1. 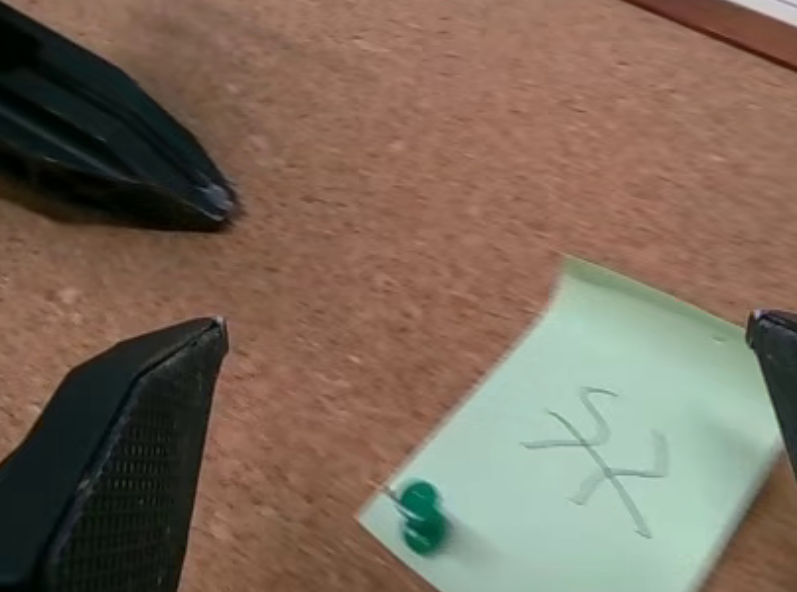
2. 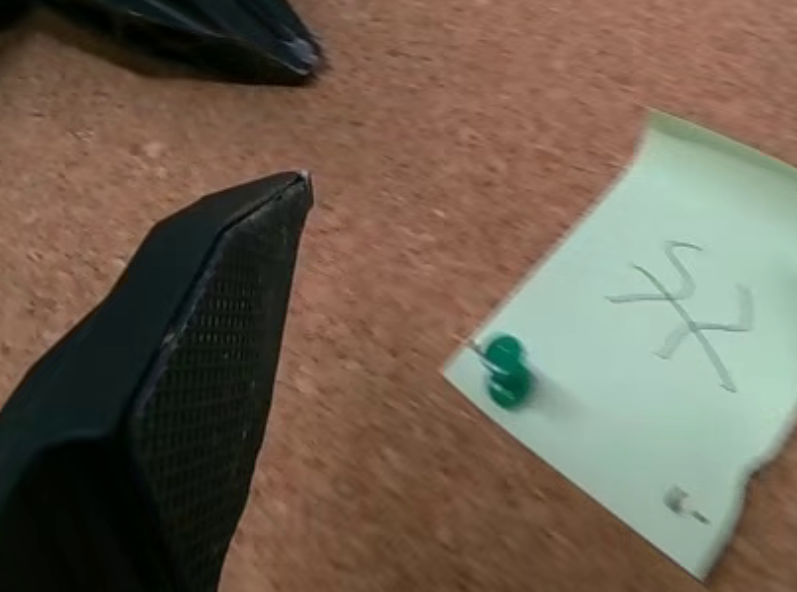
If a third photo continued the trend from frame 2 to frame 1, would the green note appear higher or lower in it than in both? Lower
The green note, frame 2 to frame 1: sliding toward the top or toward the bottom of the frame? Toward the bottom
